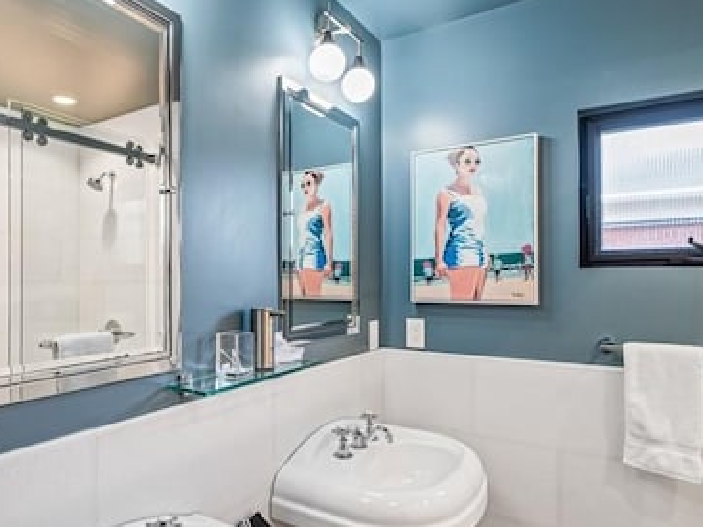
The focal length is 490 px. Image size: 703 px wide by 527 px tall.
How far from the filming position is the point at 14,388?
2.57 ft

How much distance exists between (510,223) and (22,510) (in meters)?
1.68

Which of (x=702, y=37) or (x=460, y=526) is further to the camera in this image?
(x=702, y=37)

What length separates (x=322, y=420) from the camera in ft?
5.52

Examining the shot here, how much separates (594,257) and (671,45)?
0.71m

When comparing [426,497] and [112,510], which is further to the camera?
[426,497]

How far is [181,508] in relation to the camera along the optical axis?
1089 mm

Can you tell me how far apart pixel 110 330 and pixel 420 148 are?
4.87 ft

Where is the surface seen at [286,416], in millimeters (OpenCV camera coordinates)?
(-210, 477, 1477)

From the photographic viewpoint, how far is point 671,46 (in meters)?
1.72

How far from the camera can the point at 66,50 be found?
0.93 m

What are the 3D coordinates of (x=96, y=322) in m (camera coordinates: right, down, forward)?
(-0.54, 0.13, 0.96)

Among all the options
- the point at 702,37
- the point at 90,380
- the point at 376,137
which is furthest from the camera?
the point at 376,137

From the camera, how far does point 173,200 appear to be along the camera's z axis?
44.3 inches

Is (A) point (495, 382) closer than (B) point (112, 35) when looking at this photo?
No

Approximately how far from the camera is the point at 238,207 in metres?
1.36

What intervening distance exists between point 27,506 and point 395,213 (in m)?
1.67

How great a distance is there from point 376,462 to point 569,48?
159cm

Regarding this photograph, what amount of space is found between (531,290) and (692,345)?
48 cm

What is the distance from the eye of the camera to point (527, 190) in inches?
72.6

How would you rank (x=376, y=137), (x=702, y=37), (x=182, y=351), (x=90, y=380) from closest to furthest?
(x=90, y=380)
(x=182, y=351)
(x=702, y=37)
(x=376, y=137)

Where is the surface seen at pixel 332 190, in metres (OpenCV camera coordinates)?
(-0.08, -0.26, 1.81)

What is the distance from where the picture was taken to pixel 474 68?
2010mm
